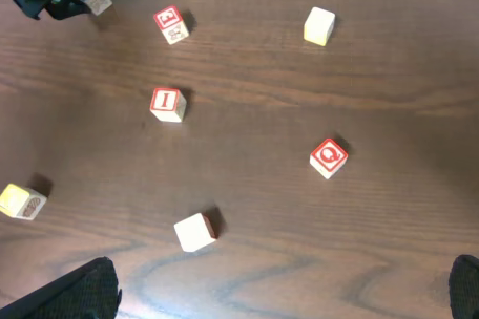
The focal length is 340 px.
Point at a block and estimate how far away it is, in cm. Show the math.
Position in the image: (329, 155)
Endpoints: (316, 169), (339, 146)
Span in pixels = √((339 − 316)² + (169 − 146)²) = 33 px
True span ≈ 3.6 cm
Depth = focal length × true span / span in pixels = 340 × 3.6 / 33 = 37.1 cm
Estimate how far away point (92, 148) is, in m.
0.424
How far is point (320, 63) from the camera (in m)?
0.440
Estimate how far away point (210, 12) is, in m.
0.474
